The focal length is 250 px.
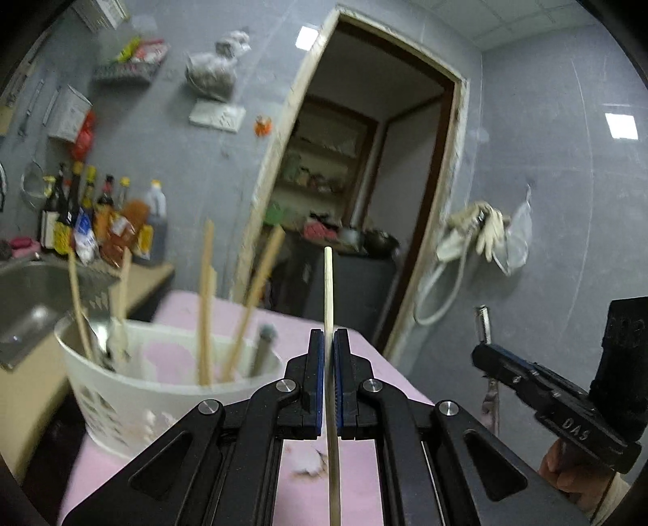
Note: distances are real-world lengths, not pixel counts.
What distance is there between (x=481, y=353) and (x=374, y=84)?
207.5 centimetres

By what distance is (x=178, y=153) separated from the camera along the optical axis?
2.047ft

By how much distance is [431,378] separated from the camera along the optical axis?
95.8 cm

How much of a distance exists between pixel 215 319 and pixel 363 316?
3.526 ft

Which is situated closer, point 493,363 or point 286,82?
point 493,363

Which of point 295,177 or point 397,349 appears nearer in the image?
point 397,349

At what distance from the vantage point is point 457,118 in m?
0.888

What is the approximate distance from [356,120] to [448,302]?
182.0cm

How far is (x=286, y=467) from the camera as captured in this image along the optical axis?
0.196 meters

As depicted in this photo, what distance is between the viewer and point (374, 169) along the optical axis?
1967 mm

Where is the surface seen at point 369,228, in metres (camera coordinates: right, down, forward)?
(0.341, -0.347, 1.891)

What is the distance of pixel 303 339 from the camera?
0.503m

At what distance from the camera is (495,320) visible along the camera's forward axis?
29.10 inches

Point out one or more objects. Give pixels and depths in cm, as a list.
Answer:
- pink cloth (357, 478): 20.1 cm
- white utensil holder (134, 389): 10.8 cm

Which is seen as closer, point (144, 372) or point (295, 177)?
point (144, 372)

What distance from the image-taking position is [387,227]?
1.622 metres

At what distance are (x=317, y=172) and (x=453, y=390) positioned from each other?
1.945 meters

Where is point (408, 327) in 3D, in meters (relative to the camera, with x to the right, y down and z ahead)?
(0.372, 0.243, 1.044)
